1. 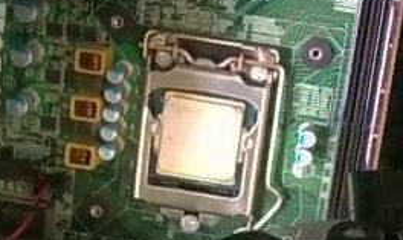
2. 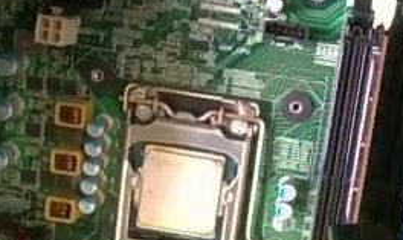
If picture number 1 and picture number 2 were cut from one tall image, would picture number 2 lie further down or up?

up

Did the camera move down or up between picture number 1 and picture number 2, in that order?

up

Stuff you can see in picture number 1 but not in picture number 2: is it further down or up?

down

